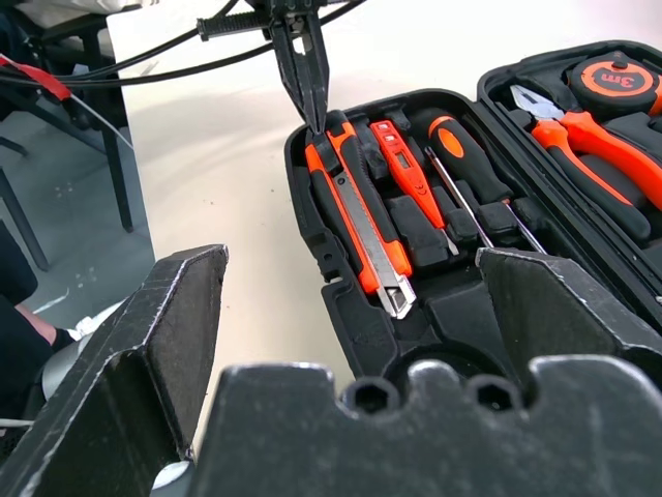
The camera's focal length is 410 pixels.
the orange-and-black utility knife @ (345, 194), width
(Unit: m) 0.032 meters
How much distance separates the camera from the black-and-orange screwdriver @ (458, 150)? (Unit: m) 0.266 meters
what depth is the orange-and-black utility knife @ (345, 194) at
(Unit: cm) 24.6 centimeters
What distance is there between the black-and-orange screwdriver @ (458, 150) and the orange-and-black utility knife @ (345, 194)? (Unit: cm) 8.3 centimeters
